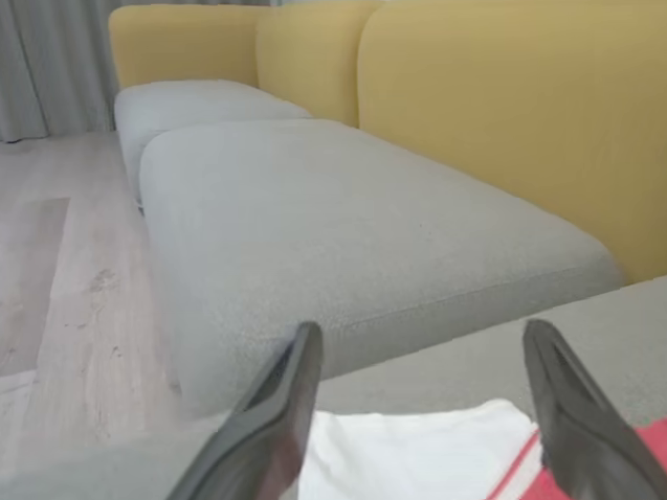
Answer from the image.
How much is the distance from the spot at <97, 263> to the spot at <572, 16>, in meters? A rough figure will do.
1.31 m
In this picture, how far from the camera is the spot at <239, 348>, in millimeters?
507 mm
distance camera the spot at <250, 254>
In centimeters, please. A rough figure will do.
63 cm
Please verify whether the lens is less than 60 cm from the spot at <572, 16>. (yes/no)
no
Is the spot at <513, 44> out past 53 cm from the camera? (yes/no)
yes
